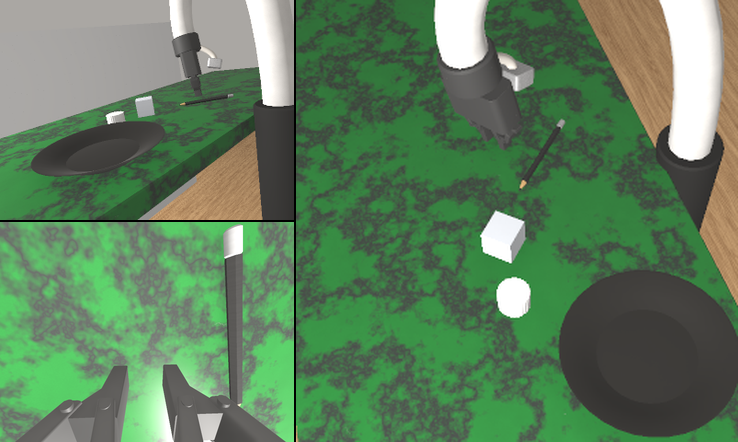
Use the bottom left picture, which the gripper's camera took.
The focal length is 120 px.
If I'm looking through this camera, how far away is the pencil at [234, 308] in cm?
7.2

If I'm looking through this camera, how far away is the spot at pixel [71, 272] in cm?
6.0

If I'm looking through this camera, how far away is the spot at pixel [291, 364] in cm?
10.4

If I'm looking through this camera, how far away is the spot at pixel [239, 241] in cm?
6.1

